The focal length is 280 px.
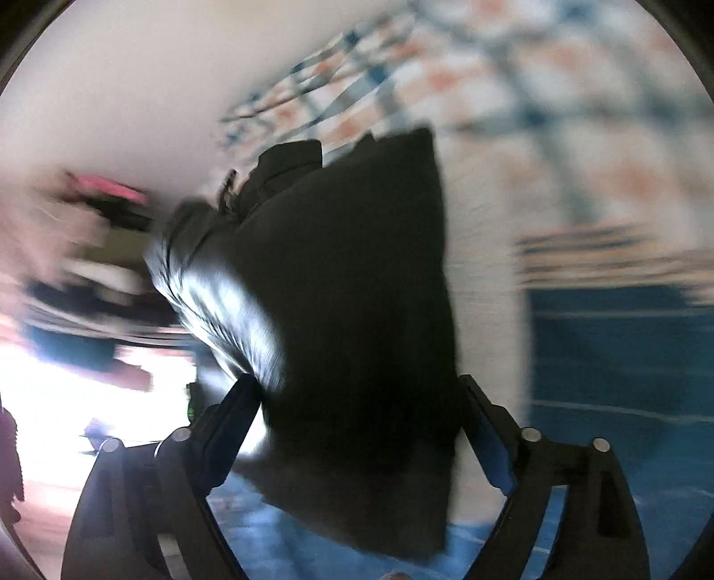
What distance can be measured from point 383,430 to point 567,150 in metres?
0.190

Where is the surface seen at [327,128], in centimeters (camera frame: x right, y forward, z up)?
(-3.3, 26.8, 19.7)

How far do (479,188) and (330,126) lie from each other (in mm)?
200

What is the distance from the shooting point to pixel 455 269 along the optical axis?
0.542ft

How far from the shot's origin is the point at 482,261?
0.509 feet

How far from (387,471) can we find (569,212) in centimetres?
16.7

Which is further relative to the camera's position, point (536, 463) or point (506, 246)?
point (506, 246)

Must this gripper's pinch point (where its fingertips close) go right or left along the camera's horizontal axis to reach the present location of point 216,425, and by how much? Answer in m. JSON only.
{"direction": "left", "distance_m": 0.047}

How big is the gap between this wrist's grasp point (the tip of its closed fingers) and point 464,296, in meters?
0.083

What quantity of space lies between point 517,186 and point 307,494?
0.202 metres

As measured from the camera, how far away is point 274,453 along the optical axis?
10.2 cm

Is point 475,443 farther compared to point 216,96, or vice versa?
point 216,96

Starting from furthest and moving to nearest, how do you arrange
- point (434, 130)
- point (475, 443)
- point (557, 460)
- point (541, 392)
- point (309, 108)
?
point (309, 108), point (434, 130), point (541, 392), point (475, 443), point (557, 460)

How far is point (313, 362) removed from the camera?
0.328ft

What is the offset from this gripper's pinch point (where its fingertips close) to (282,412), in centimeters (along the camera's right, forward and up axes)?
(-3.1, -2.8, -0.9)

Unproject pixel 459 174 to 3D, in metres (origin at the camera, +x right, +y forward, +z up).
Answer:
(0.071, 0.165, 0.086)

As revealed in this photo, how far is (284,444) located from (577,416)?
15.7 cm

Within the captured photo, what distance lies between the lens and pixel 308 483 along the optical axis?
9.6cm

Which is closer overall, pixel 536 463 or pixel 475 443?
pixel 536 463

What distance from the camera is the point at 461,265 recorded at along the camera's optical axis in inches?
6.42

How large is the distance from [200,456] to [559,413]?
6.75 inches

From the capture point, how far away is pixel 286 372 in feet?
0.325

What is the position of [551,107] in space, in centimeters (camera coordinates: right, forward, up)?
(13.2, 11.3, 12.9)

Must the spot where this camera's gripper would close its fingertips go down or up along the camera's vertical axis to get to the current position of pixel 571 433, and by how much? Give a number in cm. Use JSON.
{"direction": "down", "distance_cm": 4.1}

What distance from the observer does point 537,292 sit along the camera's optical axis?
13.1cm

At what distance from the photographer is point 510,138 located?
0.138 m

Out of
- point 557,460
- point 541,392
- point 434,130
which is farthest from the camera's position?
point 434,130
